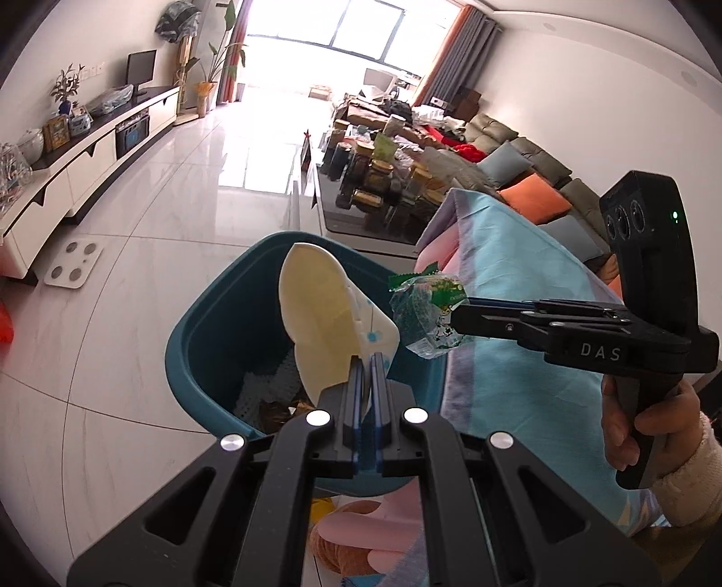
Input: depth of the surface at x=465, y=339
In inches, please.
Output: 6.9 in
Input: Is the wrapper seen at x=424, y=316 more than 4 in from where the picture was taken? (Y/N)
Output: Y
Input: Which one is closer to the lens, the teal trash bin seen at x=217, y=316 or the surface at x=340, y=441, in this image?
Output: the surface at x=340, y=441
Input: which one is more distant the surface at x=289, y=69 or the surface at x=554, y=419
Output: the surface at x=289, y=69
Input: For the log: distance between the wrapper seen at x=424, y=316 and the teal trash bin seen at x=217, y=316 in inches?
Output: 5.8 in
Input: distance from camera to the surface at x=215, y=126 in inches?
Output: 76.0 in
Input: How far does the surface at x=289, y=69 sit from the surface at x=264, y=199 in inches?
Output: 134.1 in
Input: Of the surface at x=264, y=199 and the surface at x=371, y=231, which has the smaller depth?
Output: the surface at x=371, y=231
